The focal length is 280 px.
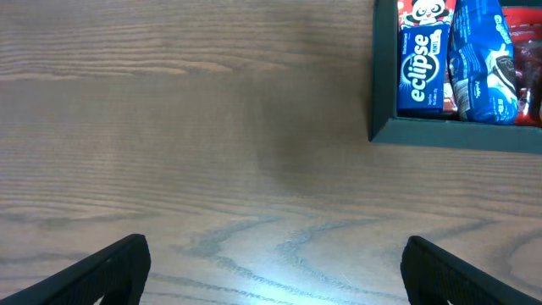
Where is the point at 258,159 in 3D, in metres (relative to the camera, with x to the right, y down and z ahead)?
(-0.017, 0.008, 0.322)

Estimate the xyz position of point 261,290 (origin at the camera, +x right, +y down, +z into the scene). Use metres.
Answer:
(-0.013, 0.145, 0.290)

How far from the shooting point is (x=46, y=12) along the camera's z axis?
411 mm

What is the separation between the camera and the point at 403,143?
0.987ft

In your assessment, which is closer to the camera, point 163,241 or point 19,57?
point 163,241

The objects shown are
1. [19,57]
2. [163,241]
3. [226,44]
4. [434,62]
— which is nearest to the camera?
[434,62]

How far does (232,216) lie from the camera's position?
12.25 inches

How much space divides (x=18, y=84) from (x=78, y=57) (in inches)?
3.75

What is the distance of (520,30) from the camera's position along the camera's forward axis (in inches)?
11.22

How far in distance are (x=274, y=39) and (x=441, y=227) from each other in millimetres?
291

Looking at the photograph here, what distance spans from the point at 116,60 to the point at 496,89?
1.445ft

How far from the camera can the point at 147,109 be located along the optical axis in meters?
0.354

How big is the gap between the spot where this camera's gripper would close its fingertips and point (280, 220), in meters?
0.213

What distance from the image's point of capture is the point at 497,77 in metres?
0.239

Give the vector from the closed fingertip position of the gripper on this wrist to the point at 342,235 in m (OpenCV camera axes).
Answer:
(0.075, 0.054, 0.197)

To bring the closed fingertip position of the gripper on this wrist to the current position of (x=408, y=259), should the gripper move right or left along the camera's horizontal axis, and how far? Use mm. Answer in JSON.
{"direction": "right", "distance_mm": 46}

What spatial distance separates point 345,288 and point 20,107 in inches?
19.02

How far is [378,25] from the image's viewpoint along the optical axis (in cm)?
31.9

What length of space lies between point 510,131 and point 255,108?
9.75 inches

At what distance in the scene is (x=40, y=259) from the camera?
32.8 centimetres

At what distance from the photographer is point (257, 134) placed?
32.9 cm

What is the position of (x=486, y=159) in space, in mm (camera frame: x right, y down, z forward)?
(228, 7, 291)

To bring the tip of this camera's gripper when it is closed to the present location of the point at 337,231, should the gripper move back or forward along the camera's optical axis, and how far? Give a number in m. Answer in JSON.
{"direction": "forward", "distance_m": 0.198}

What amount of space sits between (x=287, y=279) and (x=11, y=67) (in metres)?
0.485

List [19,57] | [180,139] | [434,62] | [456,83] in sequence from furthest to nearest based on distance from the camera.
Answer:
[19,57] → [180,139] → [456,83] → [434,62]

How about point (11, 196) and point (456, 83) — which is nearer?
point (456, 83)

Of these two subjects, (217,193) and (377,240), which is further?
(217,193)
